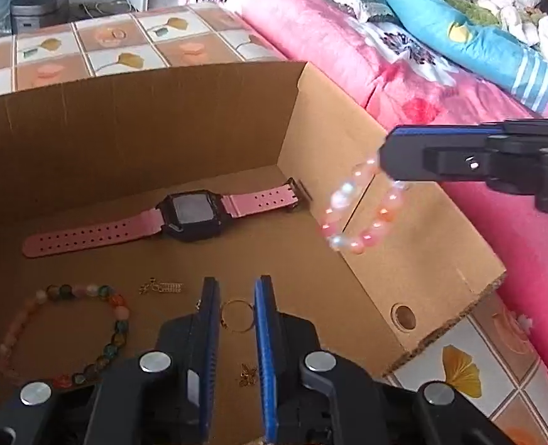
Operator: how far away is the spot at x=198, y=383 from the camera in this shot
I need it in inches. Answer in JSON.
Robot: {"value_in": 2.9}
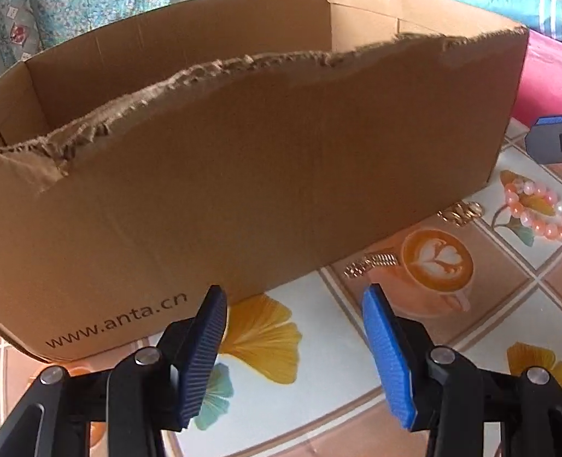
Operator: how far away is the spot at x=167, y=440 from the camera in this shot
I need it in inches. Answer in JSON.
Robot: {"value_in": 4.5}
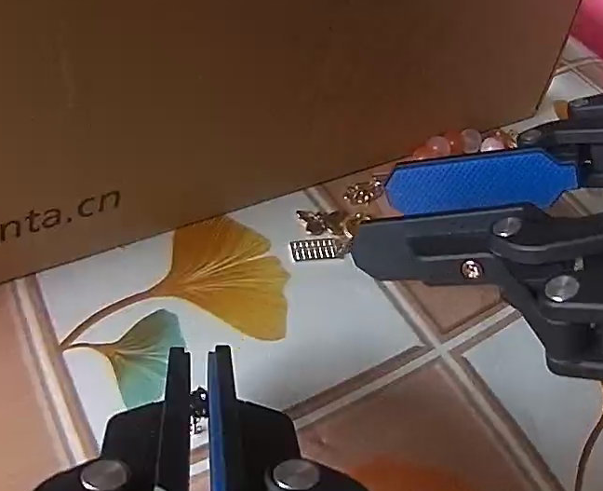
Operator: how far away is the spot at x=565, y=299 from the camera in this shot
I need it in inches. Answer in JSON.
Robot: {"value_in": 4.0}
